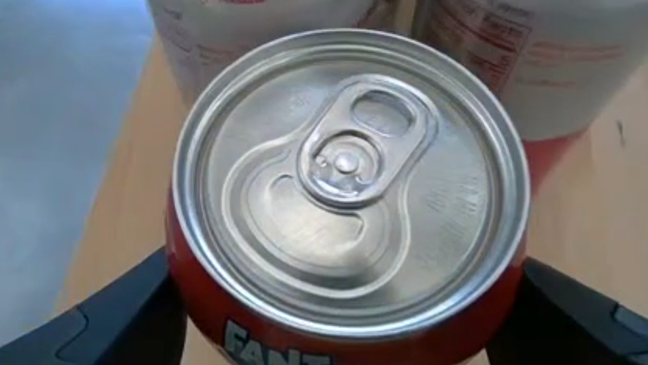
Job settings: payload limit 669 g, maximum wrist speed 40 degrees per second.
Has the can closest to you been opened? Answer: No, it's still sealed.
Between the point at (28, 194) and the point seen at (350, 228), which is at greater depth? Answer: The point at (28, 194)
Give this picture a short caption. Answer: Gripper around a sealed red drink can
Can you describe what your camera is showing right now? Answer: A red drink can with a silver top fills the middle of the view, seen from above, with dark gripper fingers on either side of it. Two more cans with white and red sides stand behind it on a light wooden surface. A plain grey-blue area is visible on the left.
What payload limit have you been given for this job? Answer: 669 g
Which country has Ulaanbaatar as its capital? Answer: Ulaanbaatar is the capital of Mongolia.
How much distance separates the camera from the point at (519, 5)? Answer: 5 inches
